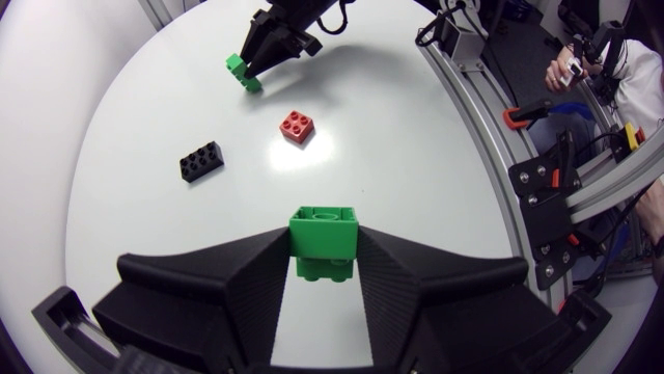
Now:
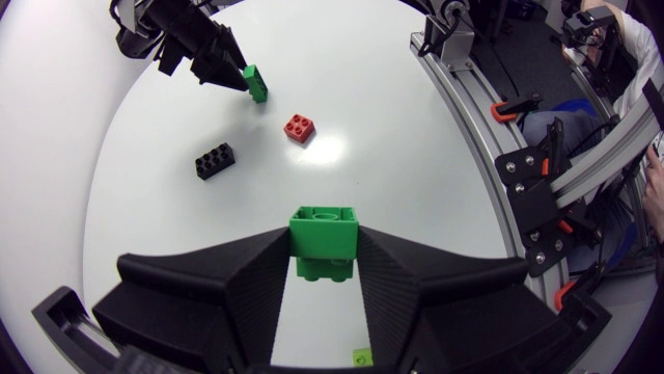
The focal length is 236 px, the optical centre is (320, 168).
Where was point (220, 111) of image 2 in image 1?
[208, 107]
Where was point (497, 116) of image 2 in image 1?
[510, 123]
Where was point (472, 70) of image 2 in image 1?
[483, 71]
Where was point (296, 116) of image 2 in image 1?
[294, 114]
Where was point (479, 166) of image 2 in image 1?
[490, 175]
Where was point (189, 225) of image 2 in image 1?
[174, 232]
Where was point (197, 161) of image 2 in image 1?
[182, 161]
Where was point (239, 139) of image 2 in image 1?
[228, 138]
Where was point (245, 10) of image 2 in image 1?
[239, 0]
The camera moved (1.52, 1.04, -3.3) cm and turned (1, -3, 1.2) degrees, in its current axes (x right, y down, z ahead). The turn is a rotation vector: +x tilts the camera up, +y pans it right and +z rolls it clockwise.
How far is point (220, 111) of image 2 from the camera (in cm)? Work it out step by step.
In image 1: (208, 107)
Lens distortion: too large to triangulate
Depth by eye ≈ 40.8 cm
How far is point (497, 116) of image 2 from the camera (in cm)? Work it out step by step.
In image 1: (510, 123)
Lens distortion: too large to triangulate
Depth by eye ≈ 25.1 cm
